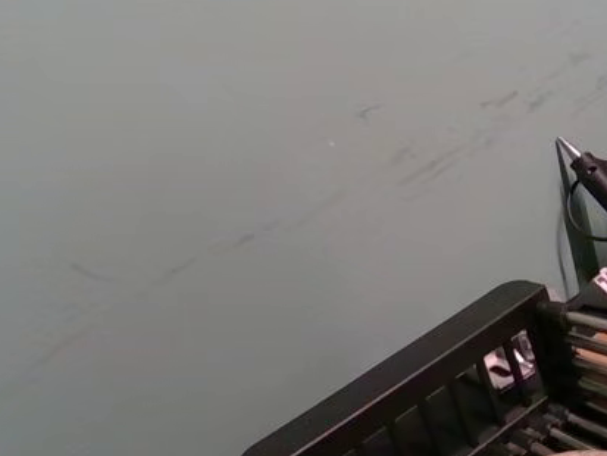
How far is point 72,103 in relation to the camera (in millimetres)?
363

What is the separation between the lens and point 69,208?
14.71 inches

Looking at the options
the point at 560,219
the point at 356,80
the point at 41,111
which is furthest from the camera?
the point at 560,219

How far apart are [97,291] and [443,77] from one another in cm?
30.4

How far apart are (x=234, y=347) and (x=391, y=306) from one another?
0.13m

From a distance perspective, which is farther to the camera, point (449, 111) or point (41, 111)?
point (449, 111)

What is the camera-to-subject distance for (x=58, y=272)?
1.241 feet

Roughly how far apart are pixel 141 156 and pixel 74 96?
0.06m

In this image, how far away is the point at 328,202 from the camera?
44.0cm

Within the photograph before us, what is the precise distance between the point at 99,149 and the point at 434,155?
255 millimetres

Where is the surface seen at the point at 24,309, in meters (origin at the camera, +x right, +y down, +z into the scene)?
(-0.180, 0.053, 0.376)

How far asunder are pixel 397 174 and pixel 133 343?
0.23 meters

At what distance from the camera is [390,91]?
44.4cm

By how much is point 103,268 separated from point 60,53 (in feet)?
0.45

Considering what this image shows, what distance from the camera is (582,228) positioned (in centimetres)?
55.0

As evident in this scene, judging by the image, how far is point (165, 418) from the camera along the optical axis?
42.5 cm

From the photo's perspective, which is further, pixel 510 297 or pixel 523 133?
pixel 523 133

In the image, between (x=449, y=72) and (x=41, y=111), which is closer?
(x=41, y=111)

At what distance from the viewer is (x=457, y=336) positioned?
0.37m

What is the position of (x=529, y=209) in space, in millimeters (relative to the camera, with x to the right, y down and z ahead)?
(204, -17, 523)

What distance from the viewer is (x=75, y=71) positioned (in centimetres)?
36.0

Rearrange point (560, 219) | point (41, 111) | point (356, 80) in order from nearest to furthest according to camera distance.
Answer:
point (41, 111) < point (356, 80) < point (560, 219)

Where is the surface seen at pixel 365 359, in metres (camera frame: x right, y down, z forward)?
(0.051, 0.108, 0.479)
